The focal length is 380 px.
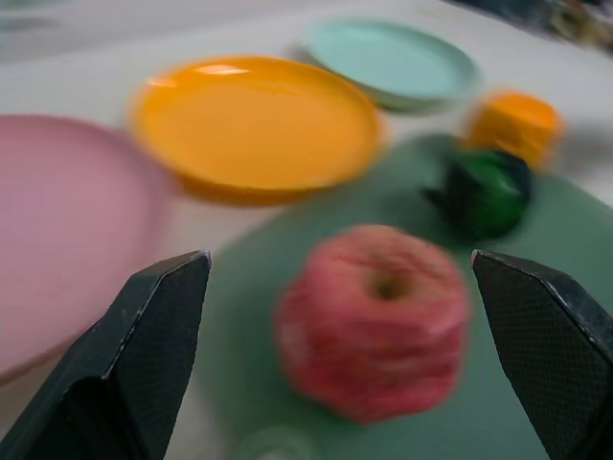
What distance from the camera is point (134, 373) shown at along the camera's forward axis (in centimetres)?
6.1

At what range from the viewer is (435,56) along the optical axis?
1.531ft

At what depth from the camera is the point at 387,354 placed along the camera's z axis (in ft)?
0.428

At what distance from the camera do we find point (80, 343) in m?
0.061

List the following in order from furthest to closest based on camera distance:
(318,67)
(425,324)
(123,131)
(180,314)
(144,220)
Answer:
(318,67) → (123,131) → (144,220) → (425,324) → (180,314)

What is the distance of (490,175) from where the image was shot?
0.714ft

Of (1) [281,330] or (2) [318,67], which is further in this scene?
(2) [318,67]

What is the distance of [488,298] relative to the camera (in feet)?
0.306

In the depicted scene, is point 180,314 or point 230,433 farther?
point 230,433

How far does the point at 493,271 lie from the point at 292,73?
0.331 metres

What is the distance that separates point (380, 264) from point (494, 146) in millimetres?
185

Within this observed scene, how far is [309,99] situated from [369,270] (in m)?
0.253

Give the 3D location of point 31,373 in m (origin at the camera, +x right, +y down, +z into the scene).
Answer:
(-0.119, 0.062, 0.162)

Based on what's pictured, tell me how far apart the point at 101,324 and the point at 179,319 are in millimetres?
18

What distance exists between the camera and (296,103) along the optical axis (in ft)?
1.146

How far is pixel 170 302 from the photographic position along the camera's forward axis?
0.074 meters

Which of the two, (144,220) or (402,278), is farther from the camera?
(144,220)

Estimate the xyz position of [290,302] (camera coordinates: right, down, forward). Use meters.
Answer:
(-0.006, 0.028, 0.152)

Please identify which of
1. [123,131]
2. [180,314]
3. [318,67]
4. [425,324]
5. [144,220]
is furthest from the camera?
[318,67]

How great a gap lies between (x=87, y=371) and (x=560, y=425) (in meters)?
0.079

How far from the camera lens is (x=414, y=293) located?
138 mm

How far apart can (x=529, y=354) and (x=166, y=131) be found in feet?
0.919

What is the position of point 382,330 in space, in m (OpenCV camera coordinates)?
(0.026, 0.034, 0.129)
